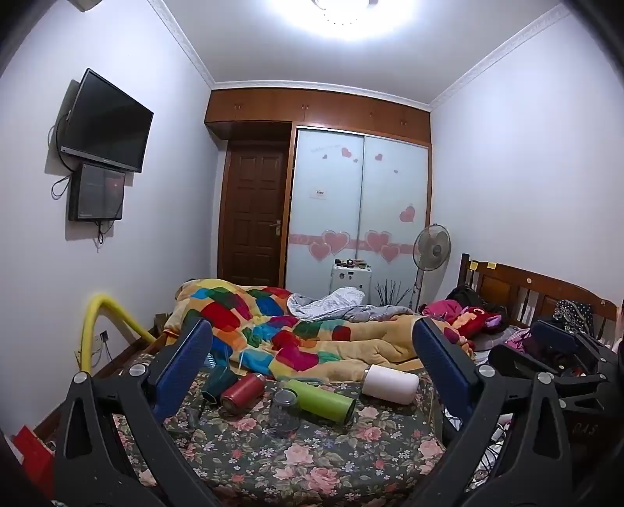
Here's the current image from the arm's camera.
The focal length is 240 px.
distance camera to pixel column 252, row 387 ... 49 centimetres
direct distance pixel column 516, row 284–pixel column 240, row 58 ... 286 centimetres
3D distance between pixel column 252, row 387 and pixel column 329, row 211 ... 207 centimetres
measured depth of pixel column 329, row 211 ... 240 centimetres
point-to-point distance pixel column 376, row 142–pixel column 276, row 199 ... 140 centimetres
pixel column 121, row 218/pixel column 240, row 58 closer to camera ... pixel column 121, row 218
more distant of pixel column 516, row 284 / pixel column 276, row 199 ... pixel column 276, row 199
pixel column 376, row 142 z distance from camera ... 232 centimetres
